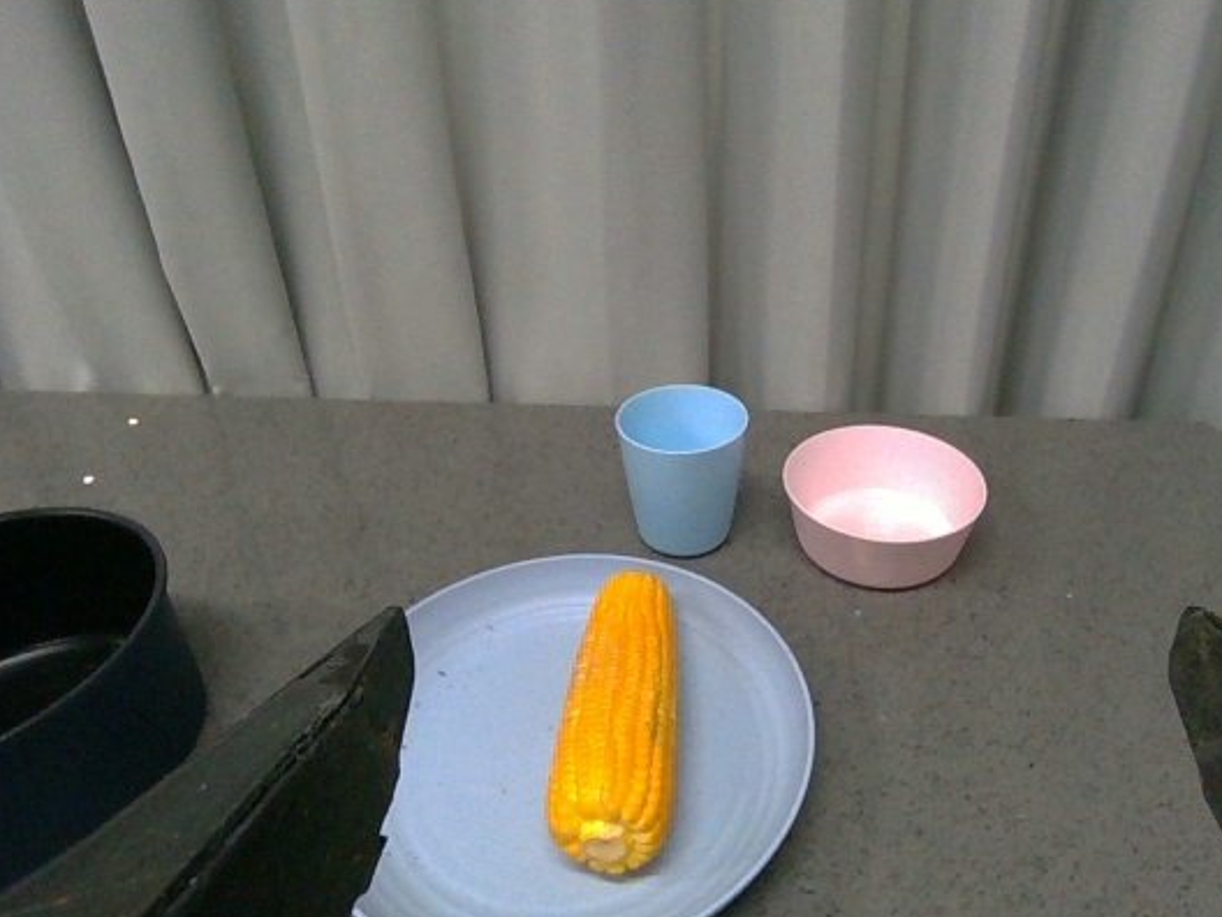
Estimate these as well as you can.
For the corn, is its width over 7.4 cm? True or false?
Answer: false
